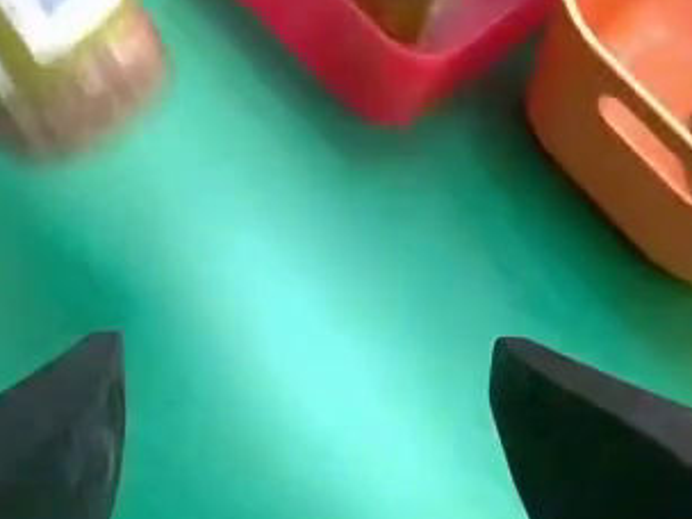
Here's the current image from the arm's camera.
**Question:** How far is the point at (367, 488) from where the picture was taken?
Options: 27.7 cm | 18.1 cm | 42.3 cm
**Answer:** 27.7 cm

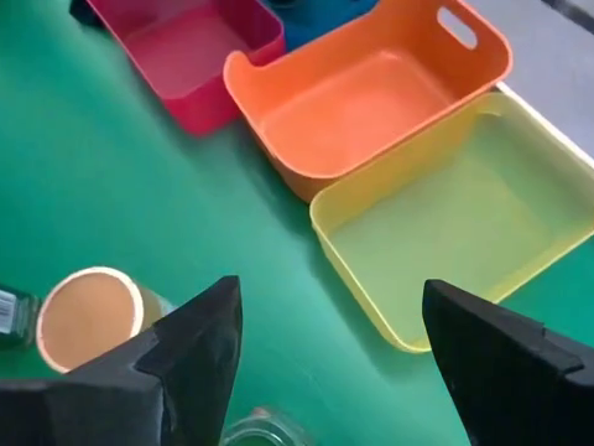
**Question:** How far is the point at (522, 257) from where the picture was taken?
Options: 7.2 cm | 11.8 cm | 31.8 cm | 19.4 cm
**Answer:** 31.8 cm

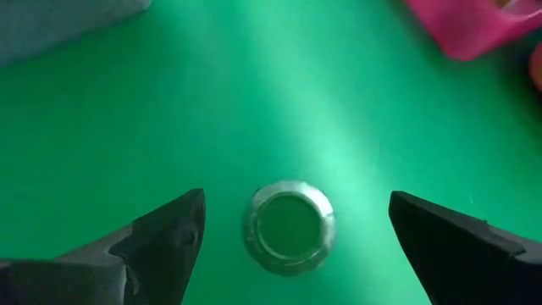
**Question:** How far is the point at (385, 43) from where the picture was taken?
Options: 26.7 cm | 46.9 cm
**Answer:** 26.7 cm

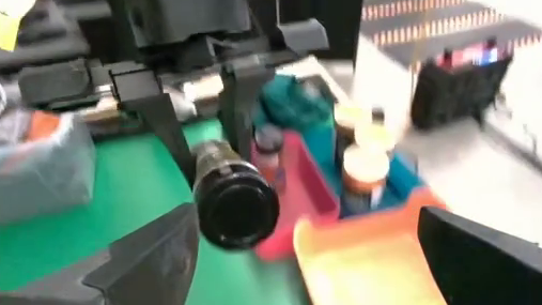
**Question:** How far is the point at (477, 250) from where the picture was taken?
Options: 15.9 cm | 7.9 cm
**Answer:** 7.9 cm

